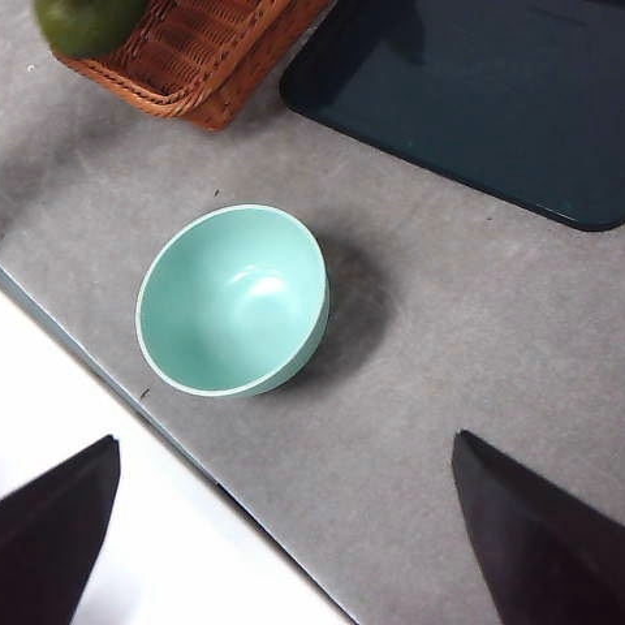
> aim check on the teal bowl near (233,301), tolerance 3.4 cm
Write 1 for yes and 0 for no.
0
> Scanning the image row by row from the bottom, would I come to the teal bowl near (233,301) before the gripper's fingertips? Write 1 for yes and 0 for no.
0.
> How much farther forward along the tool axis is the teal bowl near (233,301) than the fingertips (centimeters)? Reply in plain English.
The teal bowl near (233,301) lies ahead of the gripper tips, along the gripper axis, by 26.4 cm.
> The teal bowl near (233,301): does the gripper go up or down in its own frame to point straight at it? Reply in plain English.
To aim directly at the teal bowl near (233,301), the end effector must shift, in its own frame, down.
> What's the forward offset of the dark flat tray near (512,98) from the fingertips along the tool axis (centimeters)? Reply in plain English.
Moving straight along its axis, the tool tip reaches the level of the dark flat tray near (512,98) after 29.6 cm.
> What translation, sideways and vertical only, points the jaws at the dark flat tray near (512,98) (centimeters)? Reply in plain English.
The horizontal and vertical correction to target the dark flat tray near (512,98) is 14.4 cm right and 6.2 cm up.
